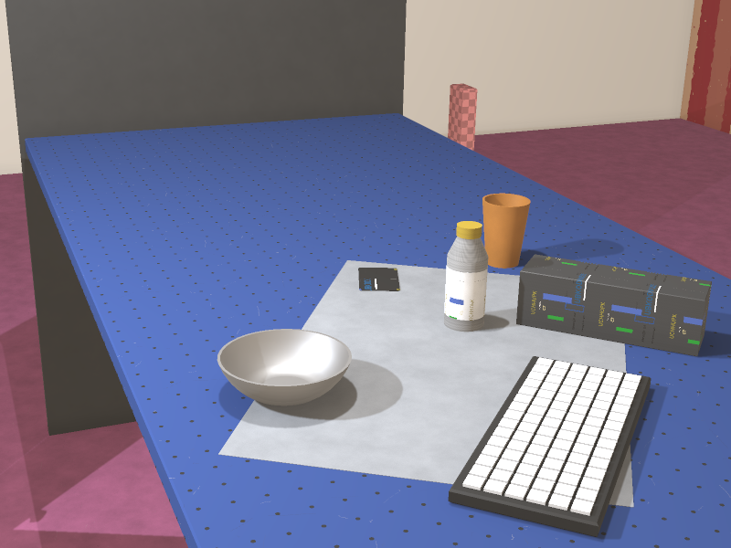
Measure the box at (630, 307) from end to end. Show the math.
Actual size ≈ 21.8 cm
Endpoints: (519, 290), (706, 319)
Apparent size = √((706 - 519)² + (319 - 290)²) = 189 px
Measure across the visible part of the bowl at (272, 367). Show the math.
Actual size ≈ 13.2 cm
Endpoints: (220, 367), (347, 367)
Apparent size = 347 - 220 = 127 px
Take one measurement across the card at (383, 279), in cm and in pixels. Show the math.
Actual size ≈ 5.2 cm
Endpoints: (359, 279), (397, 279)
Apparent size = 397 - 359 = 38 px
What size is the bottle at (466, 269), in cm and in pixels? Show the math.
Actual size ≈ 13.3 cm
Endpoints: (463, 331), (469, 221)
Apparent size = √((469 - 463)² + (331 - 221)²) = 110 px
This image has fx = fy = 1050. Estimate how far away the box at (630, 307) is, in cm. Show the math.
Depth = focal length · actual size / apparent size = 1050 · 21.8 / 189 = 121.1 cm
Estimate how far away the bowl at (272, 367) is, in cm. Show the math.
Depth = focal length · actual size / apparent size = 1050 · 13.2 / 127 = 109.1 cm
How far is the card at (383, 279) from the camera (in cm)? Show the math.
Depth = focal length · actual size / apparent size = 1050 · 5.2 / 38 = 143.7 cm
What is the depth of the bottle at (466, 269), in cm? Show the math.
Depth = focal length · actual size / apparent size = 1050 · 13.3 / 110 = 127.0 cm
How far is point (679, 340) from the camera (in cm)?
120.9
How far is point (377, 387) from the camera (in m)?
1.119
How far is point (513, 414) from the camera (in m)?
1.033
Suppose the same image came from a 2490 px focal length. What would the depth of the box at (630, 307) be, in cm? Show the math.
Depth = focal length · actual size / apparent size = 2490 · 21.8 / 189 = 287.2 cm
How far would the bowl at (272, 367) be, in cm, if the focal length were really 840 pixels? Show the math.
Depth = focal length · actual size / apparent size = 840 · 13.2 / 127 = 87.3 cm
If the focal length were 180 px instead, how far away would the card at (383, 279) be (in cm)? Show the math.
Depth = focal length · actual size / apparent size = 180 · 5.2 / 38 = 24.6 cm
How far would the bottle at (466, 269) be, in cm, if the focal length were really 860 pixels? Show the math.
Depth = focal length · actual size / apparent size = 860 · 13.3 / 110 = 104.0 cm
